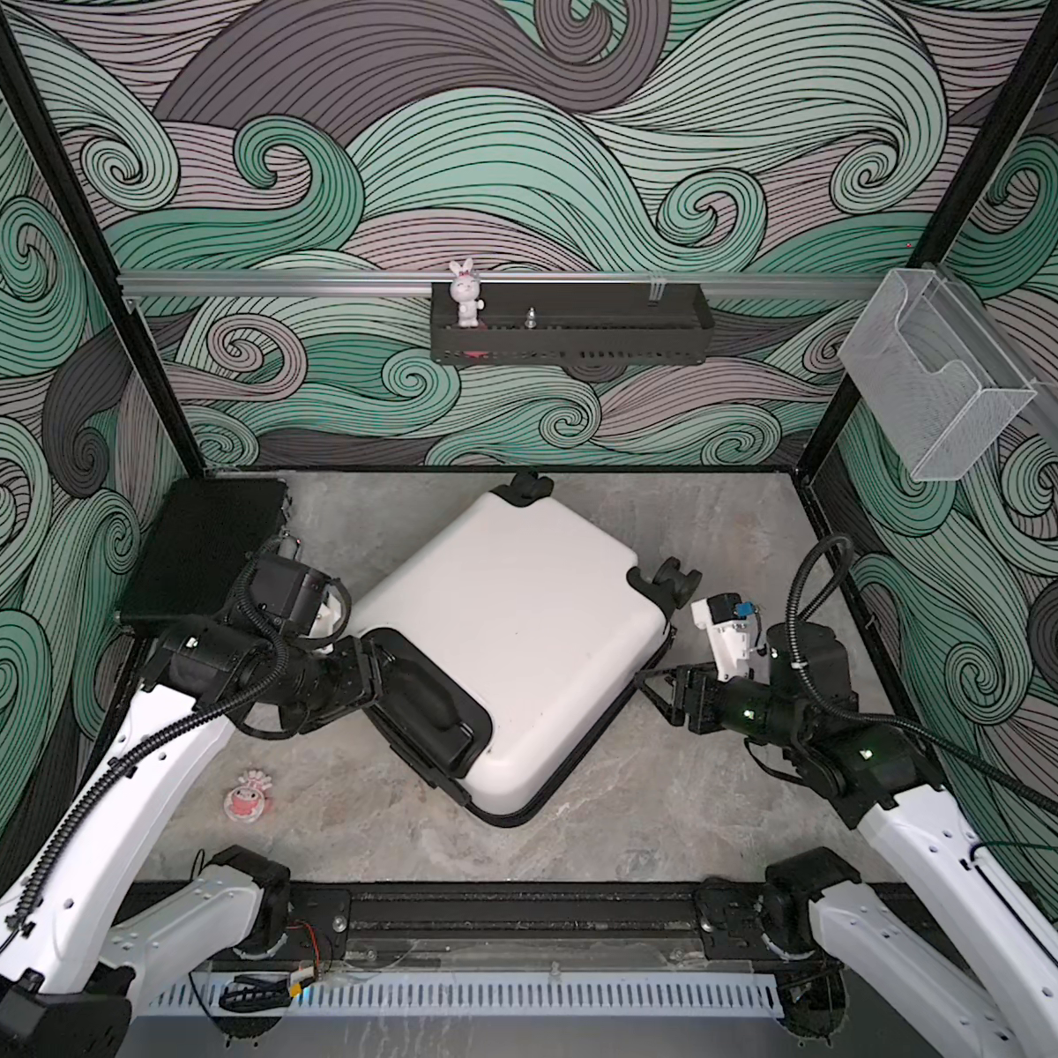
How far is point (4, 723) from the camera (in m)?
0.775
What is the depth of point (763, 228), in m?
0.922
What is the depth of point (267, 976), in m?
0.733
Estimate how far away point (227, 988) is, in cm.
73.0
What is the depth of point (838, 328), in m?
1.046
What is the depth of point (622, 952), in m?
0.732
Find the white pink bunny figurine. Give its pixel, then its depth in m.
(465, 285), 0.901 m
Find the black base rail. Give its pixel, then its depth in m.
(332, 921), 0.744 m
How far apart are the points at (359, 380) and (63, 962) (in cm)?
91.1
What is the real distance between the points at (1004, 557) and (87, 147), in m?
1.306
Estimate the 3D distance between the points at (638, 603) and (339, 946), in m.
0.527
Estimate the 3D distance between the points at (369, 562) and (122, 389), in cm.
48.3
